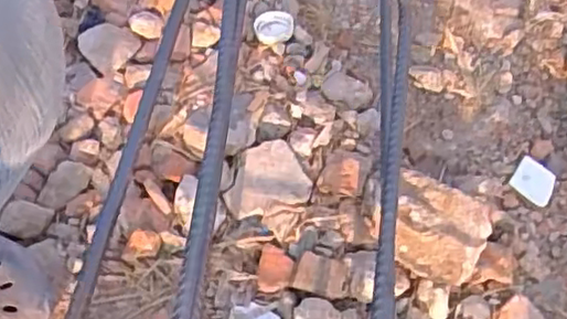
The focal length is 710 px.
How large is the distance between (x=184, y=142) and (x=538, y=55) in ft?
1.165

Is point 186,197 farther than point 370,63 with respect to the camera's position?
No

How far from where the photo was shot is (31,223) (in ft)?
1.897

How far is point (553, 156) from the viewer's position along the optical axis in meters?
0.633

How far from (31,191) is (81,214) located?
4.7cm

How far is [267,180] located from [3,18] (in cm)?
40.5

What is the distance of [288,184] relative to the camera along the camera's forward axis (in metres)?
0.608

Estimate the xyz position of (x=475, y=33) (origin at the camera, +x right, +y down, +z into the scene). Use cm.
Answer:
(19.1, -12.5, 69.7)

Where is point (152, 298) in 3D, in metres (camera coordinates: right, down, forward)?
(-0.101, 0.107, 0.563)

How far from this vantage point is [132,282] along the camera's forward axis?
0.567m

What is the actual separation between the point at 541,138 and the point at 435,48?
0.133 meters

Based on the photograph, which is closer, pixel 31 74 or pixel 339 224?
pixel 31 74

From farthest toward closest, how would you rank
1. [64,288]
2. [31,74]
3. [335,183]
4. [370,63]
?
[370,63] → [335,183] → [64,288] → [31,74]

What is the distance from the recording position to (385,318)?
403 millimetres

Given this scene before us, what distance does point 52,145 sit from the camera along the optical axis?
61.8 cm

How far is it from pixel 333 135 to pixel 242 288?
0.164m

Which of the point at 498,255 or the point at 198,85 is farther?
the point at 198,85

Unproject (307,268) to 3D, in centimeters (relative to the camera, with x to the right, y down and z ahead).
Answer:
(1.9, 8.6, 57.0)

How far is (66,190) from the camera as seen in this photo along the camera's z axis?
1.946 ft

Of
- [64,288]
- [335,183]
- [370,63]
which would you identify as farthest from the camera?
[370,63]

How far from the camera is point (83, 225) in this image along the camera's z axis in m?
0.589

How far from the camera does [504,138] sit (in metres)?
0.638

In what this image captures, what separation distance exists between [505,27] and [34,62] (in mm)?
564
